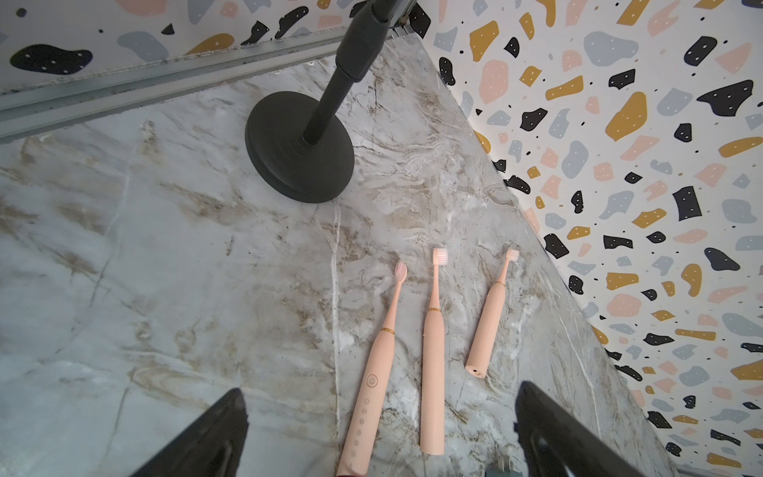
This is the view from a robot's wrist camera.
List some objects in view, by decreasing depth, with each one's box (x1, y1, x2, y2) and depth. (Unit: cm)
pink electric toothbrush: [465, 249, 519, 378]; 33.0 cm
pink electric toothbrush: [420, 248, 447, 455]; 26.9 cm
black round-base stand: [245, 91, 354, 203]; 26.4 cm
pink electric toothbrush: [336, 261, 407, 476]; 21.9 cm

